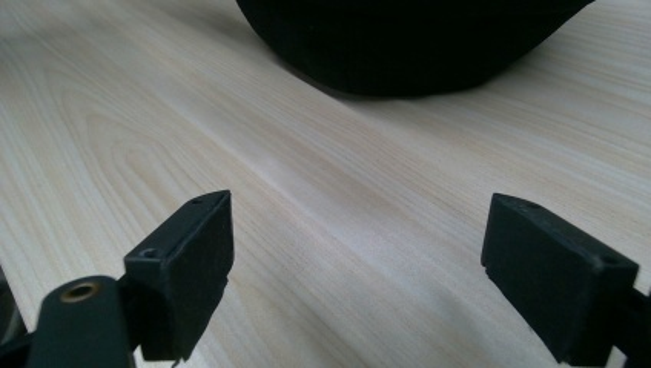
Which is nearer in depth, the spot at pixel (614, 141) or the spot at pixel (257, 308)?
a) the spot at pixel (614, 141)
b) the spot at pixel (257, 308)
=> b) the spot at pixel (257, 308)
Is the camera closer to the cap at (415, 39) than to the spot at pixel (189, 48)?
a) No
b) Yes
=> b) Yes
Is the spot at pixel (453, 114) less than 7.4 centimeters from the camera?
a) Yes
b) No
=> b) No
Which one is more distant from the lens: the spot at pixel (228, 163) or the spot at pixel (23, 80)?
a) the spot at pixel (228, 163)
b) the spot at pixel (23, 80)
=> b) the spot at pixel (23, 80)
What's the camera depth reading for the spot at pixel (647, 157)?
a) 14 centimeters
b) 9 centimeters
c) 22 centimeters
=> a) 14 centimeters
Roughly how far is the cap at (415, 39) from the spot at pixel (257, 308) in the actual scene?
a) 26 centimeters
b) 54 centimeters
c) 13 centimeters
=> c) 13 centimeters
